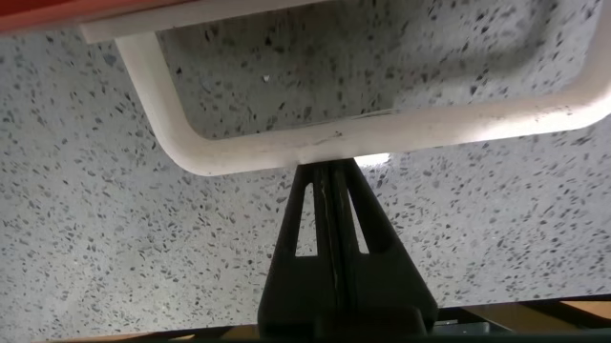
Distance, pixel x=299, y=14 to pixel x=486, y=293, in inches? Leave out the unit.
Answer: 7.4
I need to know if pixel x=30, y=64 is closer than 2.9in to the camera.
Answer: no
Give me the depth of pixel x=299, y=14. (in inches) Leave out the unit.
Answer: 4.6
